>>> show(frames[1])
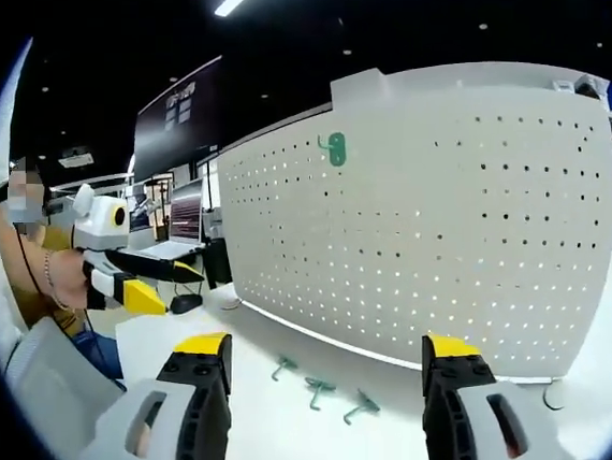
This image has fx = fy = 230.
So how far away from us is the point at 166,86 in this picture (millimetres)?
Approximately 2326 mm.

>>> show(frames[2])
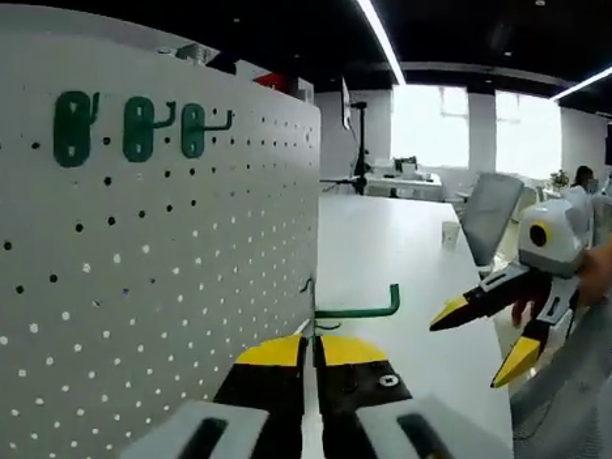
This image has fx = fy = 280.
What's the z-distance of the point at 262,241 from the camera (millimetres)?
Roughly 321 mm.

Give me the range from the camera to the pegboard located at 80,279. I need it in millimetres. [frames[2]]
Somewhere near 129 mm.

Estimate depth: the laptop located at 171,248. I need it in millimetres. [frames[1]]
About 776 mm.

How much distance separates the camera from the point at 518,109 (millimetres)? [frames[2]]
Looks like 4063 mm.

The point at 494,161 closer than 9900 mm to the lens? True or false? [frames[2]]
true

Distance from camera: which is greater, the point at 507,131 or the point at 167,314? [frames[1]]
The point at 167,314 is the farther one.

